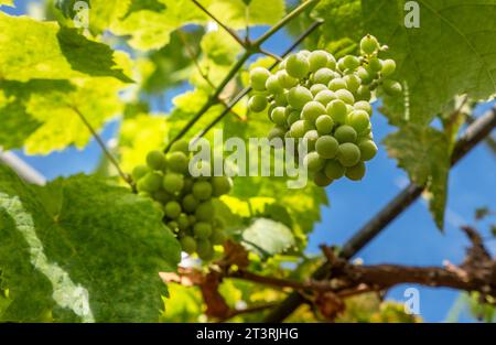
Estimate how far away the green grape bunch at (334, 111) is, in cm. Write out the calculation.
Edges: (249, 85), (400, 85)
Real span: about 9.3 cm
Span in pixels = 400 - 249 = 151 px
Focal length: about 1230 px
Depth = focal length * real span / span in pixels = 1230 * 9.3 / 151 = 75.8 cm
